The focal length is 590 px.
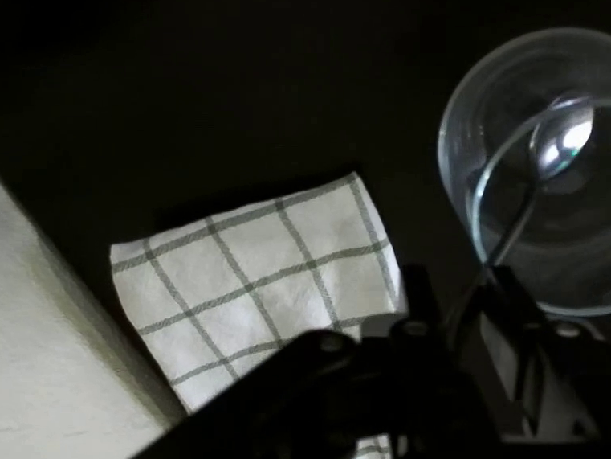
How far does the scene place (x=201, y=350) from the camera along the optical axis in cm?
32.9

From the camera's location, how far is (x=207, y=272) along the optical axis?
30.5 centimetres

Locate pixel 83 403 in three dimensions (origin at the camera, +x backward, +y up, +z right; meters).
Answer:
(-0.329, -0.095, -0.120)

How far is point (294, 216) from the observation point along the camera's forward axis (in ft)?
0.95

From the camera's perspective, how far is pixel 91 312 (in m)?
0.36

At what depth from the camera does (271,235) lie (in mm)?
295

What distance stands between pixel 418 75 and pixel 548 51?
0.06 metres

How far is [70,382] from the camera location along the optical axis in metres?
0.33

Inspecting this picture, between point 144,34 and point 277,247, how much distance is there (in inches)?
4.68

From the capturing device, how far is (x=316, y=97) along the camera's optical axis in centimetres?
28.1

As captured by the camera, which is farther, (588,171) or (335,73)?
(335,73)

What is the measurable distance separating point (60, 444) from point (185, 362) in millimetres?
72

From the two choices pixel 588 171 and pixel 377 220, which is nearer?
pixel 588 171

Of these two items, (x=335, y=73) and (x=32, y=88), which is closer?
(x=335, y=73)

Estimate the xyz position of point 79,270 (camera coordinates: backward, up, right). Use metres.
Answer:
(-0.354, -0.024, -0.131)

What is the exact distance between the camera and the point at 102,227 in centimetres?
33.8

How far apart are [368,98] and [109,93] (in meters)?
0.13
